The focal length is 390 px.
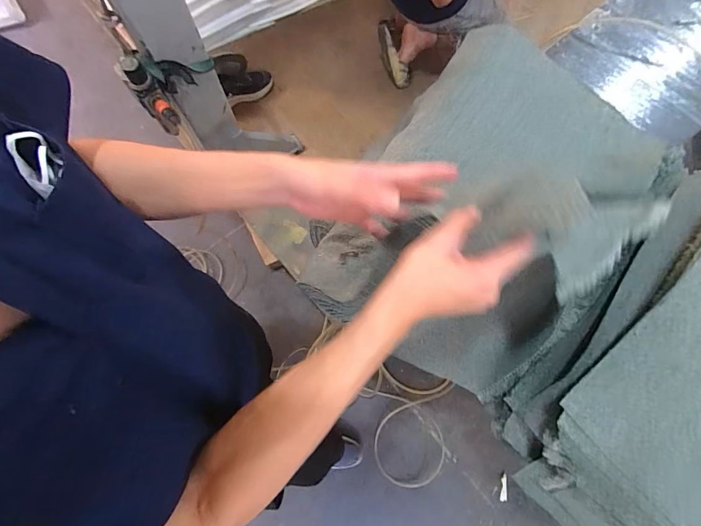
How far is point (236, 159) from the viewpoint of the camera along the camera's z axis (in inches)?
15.87

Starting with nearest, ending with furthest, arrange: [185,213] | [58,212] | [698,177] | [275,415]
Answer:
1. [58,212]
2. [275,415]
3. [185,213]
4. [698,177]

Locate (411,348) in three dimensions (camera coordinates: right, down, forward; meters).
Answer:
(0.096, 0.135, 0.611)

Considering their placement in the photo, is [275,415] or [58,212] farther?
[275,415]

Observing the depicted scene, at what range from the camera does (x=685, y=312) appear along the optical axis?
1.574ft

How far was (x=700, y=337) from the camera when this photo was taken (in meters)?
0.466

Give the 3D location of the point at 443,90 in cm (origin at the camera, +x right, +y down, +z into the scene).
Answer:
(14.9, -27.7, 62.2)

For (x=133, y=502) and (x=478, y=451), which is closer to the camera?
(x=133, y=502)

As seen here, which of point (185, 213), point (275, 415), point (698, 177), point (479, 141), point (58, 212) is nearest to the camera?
point (58, 212)

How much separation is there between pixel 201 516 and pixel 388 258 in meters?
0.278

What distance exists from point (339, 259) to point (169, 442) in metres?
0.276

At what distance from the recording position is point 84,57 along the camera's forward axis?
1.930 m

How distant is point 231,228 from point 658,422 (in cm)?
137.0

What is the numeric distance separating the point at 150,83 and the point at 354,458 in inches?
50.16

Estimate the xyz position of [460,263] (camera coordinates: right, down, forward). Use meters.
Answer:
(0.097, 0.000, 0.339)

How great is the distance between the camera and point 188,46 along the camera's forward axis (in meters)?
0.818

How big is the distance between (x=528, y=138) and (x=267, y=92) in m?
1.148

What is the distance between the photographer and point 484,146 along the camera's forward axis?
1.911ft

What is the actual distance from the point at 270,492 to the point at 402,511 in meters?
1.256

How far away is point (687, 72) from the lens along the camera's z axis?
981 mm

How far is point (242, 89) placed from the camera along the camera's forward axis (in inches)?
56.89

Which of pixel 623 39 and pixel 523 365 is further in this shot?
pixel 623 39

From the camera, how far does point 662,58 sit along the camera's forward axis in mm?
1001
